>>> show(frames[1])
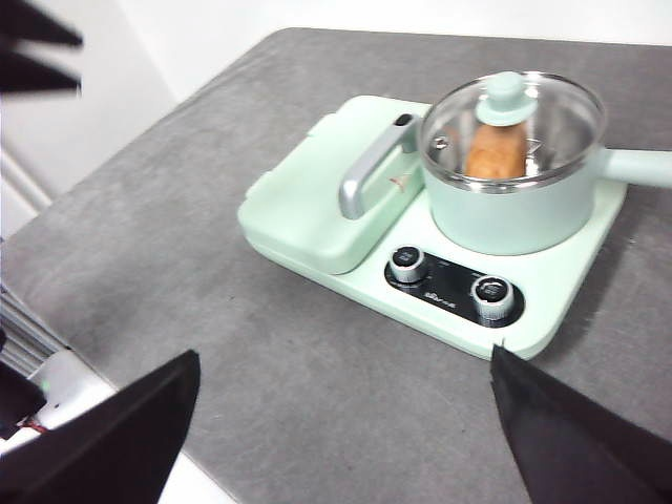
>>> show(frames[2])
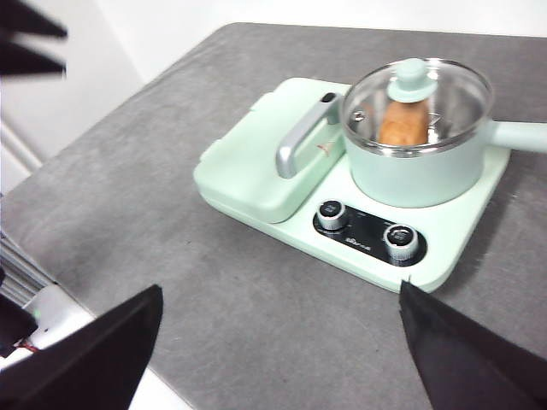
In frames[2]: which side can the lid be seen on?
right
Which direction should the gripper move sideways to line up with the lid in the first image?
right
